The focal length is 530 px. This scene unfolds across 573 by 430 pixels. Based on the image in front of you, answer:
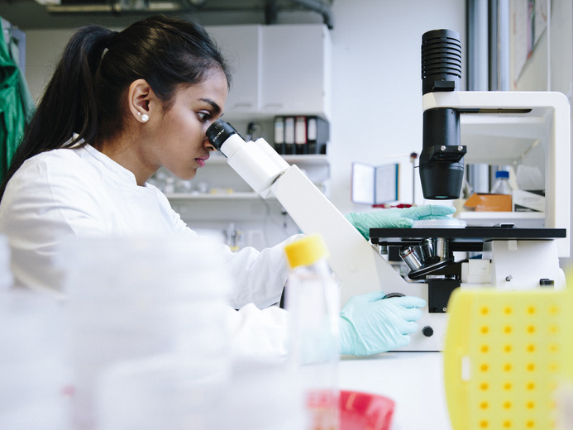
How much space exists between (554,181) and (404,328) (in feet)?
1.69

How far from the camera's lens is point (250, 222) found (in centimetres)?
456

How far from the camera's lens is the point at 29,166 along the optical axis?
1071mm

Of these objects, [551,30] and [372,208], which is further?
[372,208]

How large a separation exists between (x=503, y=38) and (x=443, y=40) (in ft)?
9.22

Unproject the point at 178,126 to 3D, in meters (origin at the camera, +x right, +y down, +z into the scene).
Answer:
(-0.27, -0.22, 1.31)

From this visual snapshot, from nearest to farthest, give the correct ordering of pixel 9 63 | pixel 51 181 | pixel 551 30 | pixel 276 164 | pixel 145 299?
pixel 145 299 → pixel 51 181 → pixel 276 164 → pixel 551 30 → pixel 9 63

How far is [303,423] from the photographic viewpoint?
1.37 feet

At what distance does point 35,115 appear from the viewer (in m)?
1.34

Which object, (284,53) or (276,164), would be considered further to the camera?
(284,53)

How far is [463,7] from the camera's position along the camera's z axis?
4368 millimetres

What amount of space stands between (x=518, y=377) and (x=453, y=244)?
857 millimetres

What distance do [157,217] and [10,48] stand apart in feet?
7.22

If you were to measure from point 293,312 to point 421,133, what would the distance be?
0.88m

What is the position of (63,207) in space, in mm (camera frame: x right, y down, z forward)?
(-421, -13, 1004)

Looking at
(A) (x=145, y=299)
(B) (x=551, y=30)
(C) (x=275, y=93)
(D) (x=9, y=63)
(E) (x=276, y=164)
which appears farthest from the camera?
(C) (x=275, y=93)

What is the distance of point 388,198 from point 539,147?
1.93m

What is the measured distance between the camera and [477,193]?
207 centimetres

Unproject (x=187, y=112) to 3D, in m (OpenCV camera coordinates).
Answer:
(-0.24, -0.25, 1.31)

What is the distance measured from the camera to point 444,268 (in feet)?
3.77

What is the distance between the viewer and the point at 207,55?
1370mm

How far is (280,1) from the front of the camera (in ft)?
15.0
